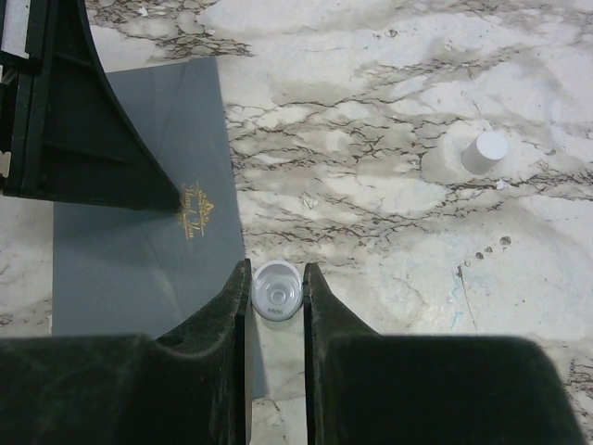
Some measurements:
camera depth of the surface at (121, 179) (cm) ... 18.6
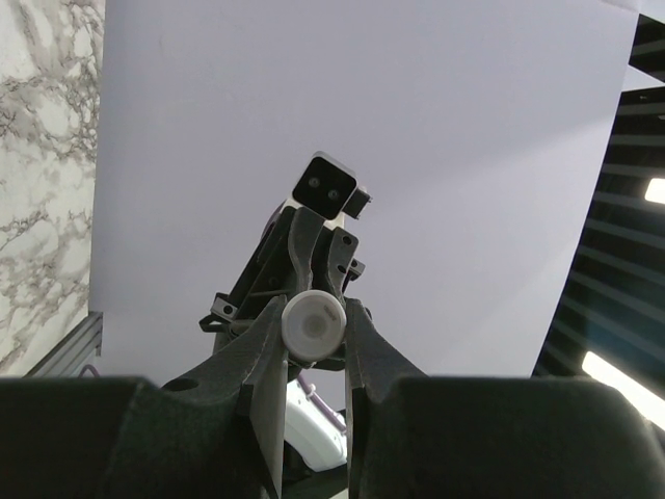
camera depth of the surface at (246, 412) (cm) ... 6.8
